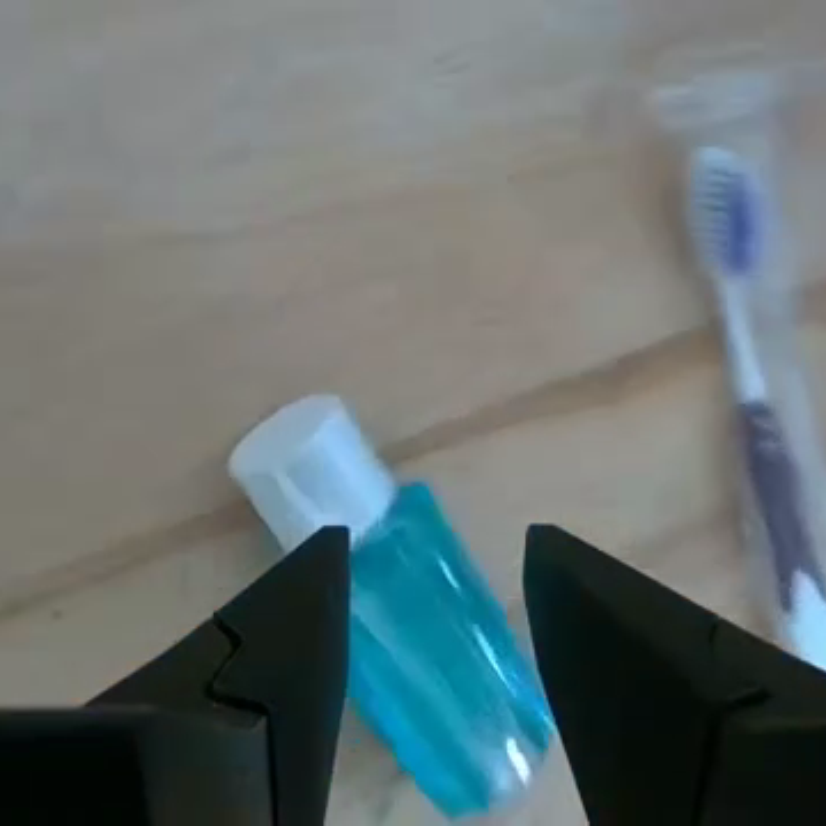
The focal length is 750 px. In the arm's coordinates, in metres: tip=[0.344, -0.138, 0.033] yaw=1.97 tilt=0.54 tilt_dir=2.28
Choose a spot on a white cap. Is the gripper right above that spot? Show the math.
White cap: at (313, 471)
Going straight down, the gripper lands at: (357, 508)
Gap right in the picture ≈ -0.008 m
Gap up in the picture ≈ 0.008 m
Picture right, in the arm's axes = (cos(yaw), sin(yaw)) = (cos(1.97), sin(1.97)) = (-0.389, 0.921)
Picture up, in the arm's axes = (-sin(yaw), cos(yaw)) = (-0.921, -0.389)
Move = gap right × picture right + gap up × picture up = -0.008 × (-0.389, 0.921) + 0.008 × (-0.921, -0.389) = (-0.004, -0.010) m
New position = tip + move = (0.344, -0.138) + (-0.004, -0.010) = (0.340, -0.148) m
Length of the move = √((-0.004)² + (-0.010)²) = 0.011 m
Lined up (within 0.02 m)? 0.011 < 0.02, so yes
